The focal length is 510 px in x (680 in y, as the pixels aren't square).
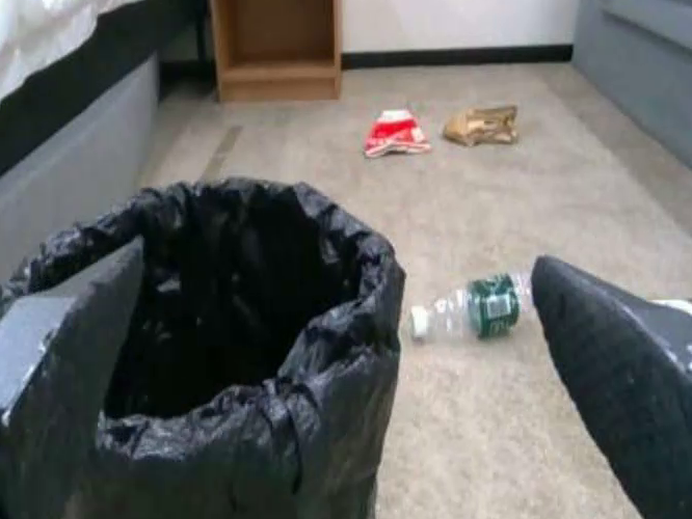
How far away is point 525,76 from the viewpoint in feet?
5.94

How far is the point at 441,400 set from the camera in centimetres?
67.5

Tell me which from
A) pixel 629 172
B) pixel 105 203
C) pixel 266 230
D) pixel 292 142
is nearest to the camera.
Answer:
pixel 266 230

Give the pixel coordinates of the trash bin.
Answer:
(234, 384)

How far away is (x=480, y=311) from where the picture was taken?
2.438ft

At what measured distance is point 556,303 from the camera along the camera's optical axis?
0.426ft

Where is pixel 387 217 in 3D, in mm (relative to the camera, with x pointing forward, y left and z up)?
(1050, -80, 65)

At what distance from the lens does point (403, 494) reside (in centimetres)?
56.6

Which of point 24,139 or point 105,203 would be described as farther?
point 105,203

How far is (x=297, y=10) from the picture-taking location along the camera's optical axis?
178.8 cm

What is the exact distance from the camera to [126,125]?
108.2 centimetres

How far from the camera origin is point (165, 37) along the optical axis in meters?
1.39

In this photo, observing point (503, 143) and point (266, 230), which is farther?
point (503, 143)

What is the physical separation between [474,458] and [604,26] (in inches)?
53.44

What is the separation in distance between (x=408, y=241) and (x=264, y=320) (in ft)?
1.82

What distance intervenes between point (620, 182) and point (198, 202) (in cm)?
102.2

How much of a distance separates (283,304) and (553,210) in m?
0.78

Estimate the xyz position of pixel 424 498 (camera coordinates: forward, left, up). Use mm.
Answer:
(564, -84, -197)
